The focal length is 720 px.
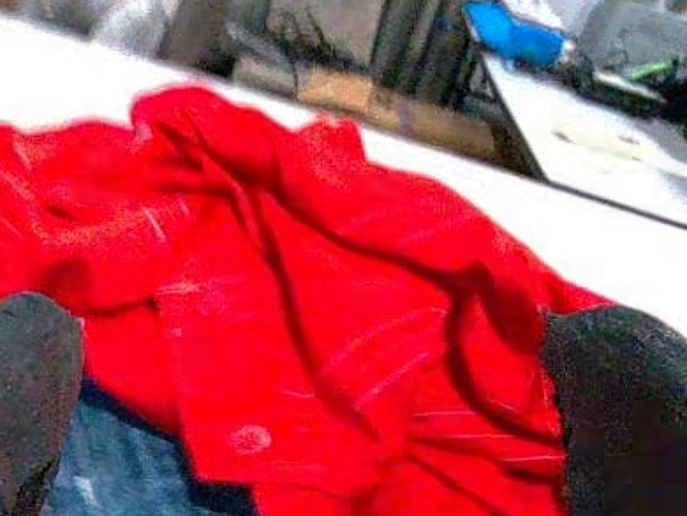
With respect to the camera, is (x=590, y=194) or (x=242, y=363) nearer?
(x=242, y=363)

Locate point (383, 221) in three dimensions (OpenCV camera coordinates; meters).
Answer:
(0.012, -0.011, 0.226)

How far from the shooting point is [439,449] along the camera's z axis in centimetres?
20.1

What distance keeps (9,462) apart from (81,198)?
0.663 ft

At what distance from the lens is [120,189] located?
0.862 ft

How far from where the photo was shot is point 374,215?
227 mm

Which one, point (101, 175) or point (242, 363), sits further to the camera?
point (101, 175)

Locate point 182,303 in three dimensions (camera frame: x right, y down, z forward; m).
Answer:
(-0.052, 0.015, 0.222)

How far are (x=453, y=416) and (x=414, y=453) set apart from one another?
15 mm

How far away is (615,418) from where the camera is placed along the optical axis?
3.37 inches

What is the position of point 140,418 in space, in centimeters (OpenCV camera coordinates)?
(-6.7, 5.3, 22.4)

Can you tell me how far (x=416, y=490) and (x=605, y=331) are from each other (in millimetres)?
117

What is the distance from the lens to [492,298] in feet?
0.70

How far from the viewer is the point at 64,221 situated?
0.24 metres

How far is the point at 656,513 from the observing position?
78 mm

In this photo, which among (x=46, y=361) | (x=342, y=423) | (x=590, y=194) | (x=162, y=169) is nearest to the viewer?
(x=46, y=361)

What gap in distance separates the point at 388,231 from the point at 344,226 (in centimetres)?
1.5

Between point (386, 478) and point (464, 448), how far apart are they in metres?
0.02

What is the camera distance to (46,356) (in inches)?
3.27

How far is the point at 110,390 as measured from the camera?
213 millimetres

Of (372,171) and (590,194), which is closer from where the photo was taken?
(372,171)

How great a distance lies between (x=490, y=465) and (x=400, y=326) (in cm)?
4.6

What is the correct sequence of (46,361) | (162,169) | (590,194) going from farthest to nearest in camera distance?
1. (590,194)
2. (162,169)
3. (46,361)
